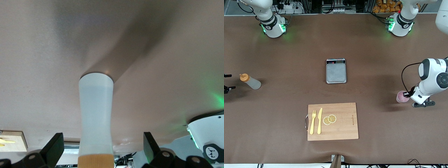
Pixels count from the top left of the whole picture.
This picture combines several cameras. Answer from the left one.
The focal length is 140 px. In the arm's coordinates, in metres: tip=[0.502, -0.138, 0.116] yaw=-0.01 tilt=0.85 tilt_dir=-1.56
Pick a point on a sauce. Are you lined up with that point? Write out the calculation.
Sauce: at (95, 123)
Spot straight below the gripper: (103, 61)
Gap right in the picture: about -0.016 m
Gap up in the picture: about -0.044 m
Picture right, in the arm's axes = (cos(yaw), sin(yaw)) = (cos(-0.01), sin(-0.01)) = (1.000, -0.010)
Picture up, in the arm's axes = (-sin(yaw), cos(yaw)) = (0.010, 1.000)
Move = gap right * picture right + gap up * picture up = -0.016 * (1.000, -0.010) + (-0.044) * (0.010, 1.000) = (-0.016, -0.044) m
New position = tip + move = (0.502, -0.138) + (-0.016, -0.044) = (0.486, -0.182) m
Length of the move = sqrt((-0.016)^2 + (-0.044)^2) = 0.047 m
Lined up (within 0.02 m)? 0.047 >= 0.02, so no
